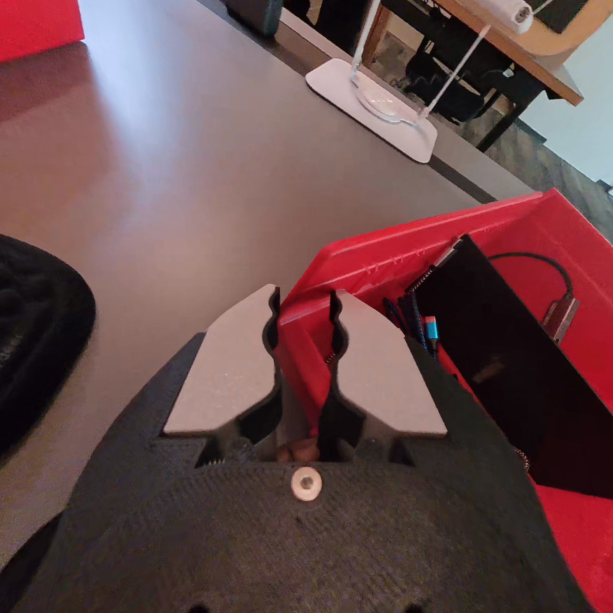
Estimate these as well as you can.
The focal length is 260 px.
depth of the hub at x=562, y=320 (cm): 19
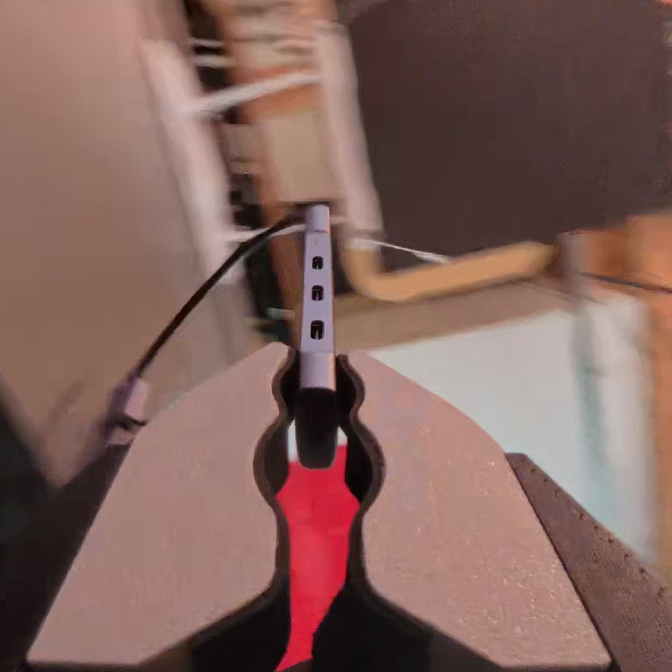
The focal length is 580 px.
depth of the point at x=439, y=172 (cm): 64
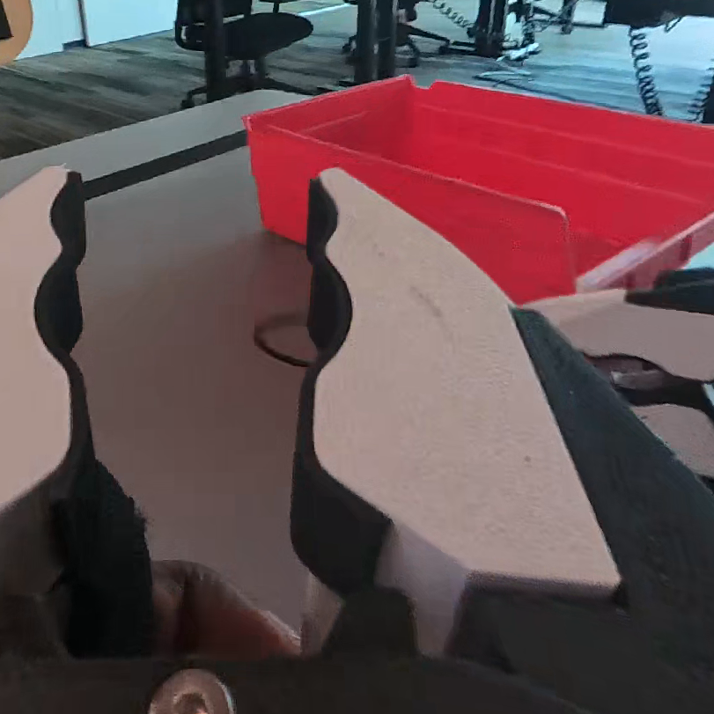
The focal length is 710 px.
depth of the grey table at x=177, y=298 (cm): 51
